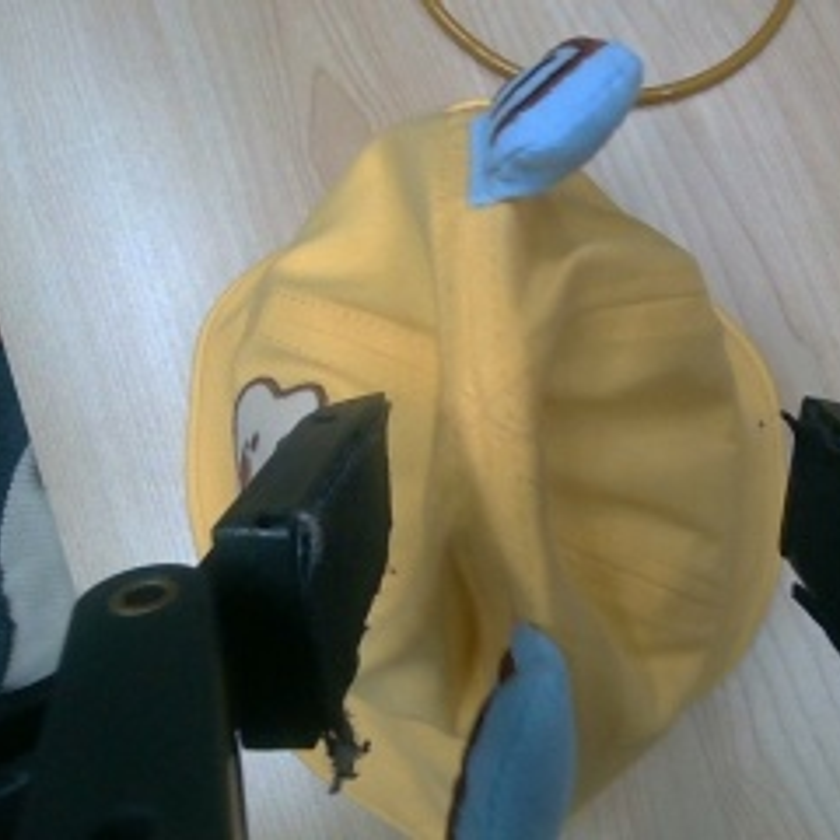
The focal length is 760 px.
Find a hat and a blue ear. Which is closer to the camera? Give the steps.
Hat: pixel (589, 467), depth ≈ 16.2 cm
Blue ear: pixel (516, 782), depth ≈ 11.0 cm
Comparison: 11.0 < 16.2
Closer to the camera: blue ear
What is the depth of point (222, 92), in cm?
26.3
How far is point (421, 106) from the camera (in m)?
0.27
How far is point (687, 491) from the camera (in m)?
0.18
